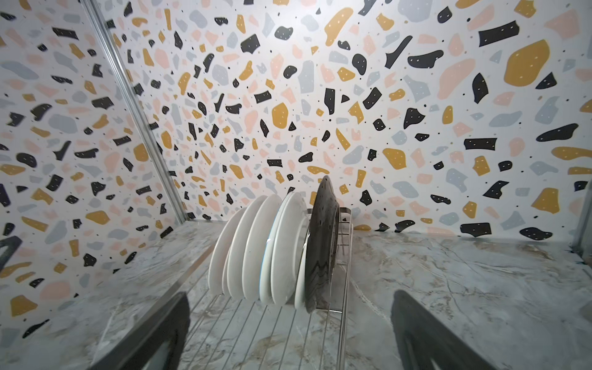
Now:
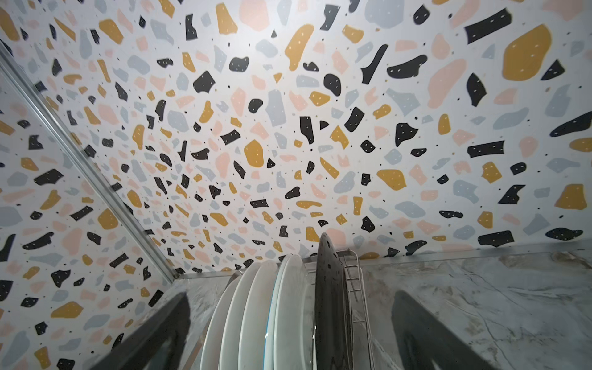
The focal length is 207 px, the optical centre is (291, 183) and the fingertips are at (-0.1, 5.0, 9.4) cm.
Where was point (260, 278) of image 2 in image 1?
[267, 205]
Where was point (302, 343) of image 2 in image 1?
[296, 250]
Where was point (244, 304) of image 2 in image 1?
[252, 218]
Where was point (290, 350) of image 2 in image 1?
[285, 253]
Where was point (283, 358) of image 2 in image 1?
[279, 256]
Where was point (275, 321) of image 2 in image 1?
[277, 231]
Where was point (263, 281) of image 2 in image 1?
[269, 208]
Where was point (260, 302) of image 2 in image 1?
[267, 218]
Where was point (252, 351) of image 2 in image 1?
[256, 246]
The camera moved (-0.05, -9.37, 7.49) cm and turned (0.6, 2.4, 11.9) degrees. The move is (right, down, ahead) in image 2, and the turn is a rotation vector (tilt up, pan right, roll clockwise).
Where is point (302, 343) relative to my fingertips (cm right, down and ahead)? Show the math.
Same point in image 1: (296, 250)
Lens distortion: small
Without the rotation = (296, 250) rotated by (-0.6, -2.4, -11.9) degrees = (301, 251)
Shift in y = 251 - 343 = -92 px
Pixels from centre = 251 - 183 = 68 px
Depth = (focal length * move down - pixels from centre * move ahead) / shift = (207 * (-9.37) - 68 * 7.49) / (-92) = (-1939.59 - 509.32) / (-92) = -2448.91 / (-92) = 26.6 cm
Right of the camera ≈ 1.5 cm
Down from the camera ≈ 19.3 cm
From the fingertips = (right, down, depth) - fingertips = (1.5, 19.3, 26.6) - (-0.1, 5.0, 9.4) = (1.6, 14.3, 17.2) cm
Between the fingers? no
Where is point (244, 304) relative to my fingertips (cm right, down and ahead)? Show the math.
Same point in image 1: (252, 218)
Lens distortion: small
Without the rotation = (252, 218) rotated by (-0.6, -2.4, -11.9) degrees = (251, 229)
Shift in y = 229 - 304 = -75 px
Pixels from centre = 229 - 183 = 46 px
Depth = (focal length * move down - pixels from centre * move ahead) / shift = (207 * (-9.37) - 46 * 7.49) / (-75) = (-1939.59 - 344.54) / (-75) = -2284.13 / (-75) = 30.5 cm
Right of the camera ≈ -7.0 cm
Down from the camera ≈ 16.7 cm
From the fingertips = (right, down, depth) - fingertips = (-7.0, 16.7, 30.5) - (-0.1, 5.0, 9.4) = (-6.9, 11.7, 21.1) cm
Between the fingers? no
